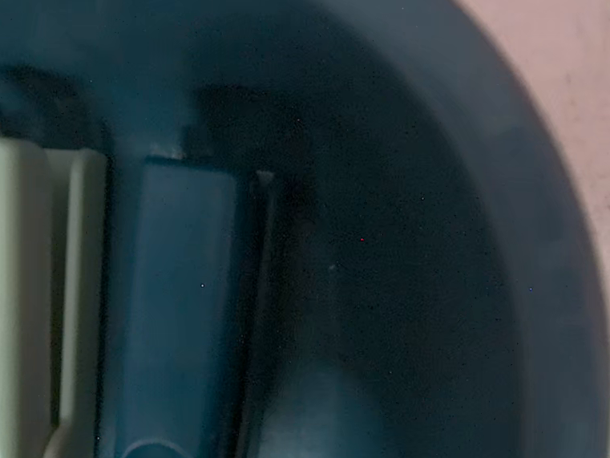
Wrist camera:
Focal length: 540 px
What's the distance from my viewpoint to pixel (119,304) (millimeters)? 119mm
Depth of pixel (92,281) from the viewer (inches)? 4.6in
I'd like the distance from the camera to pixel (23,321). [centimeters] 10.2cm
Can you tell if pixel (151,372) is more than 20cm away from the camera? nope
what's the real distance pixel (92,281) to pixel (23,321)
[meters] 0.018m
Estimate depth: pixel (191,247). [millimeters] 102mm
